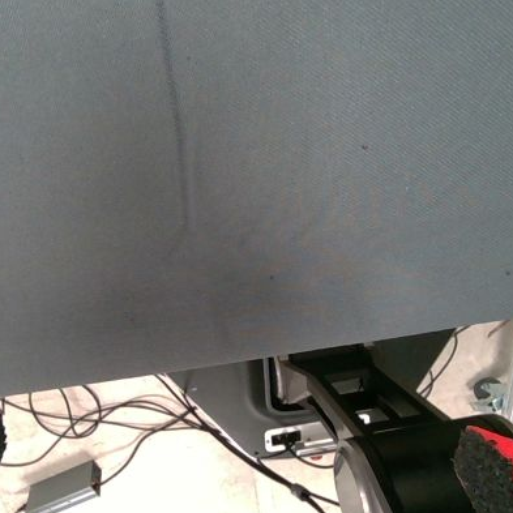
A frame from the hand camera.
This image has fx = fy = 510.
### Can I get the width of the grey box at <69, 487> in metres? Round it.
0.1 m

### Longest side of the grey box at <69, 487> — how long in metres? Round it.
0.2 m

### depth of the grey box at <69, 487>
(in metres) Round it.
1.4 m

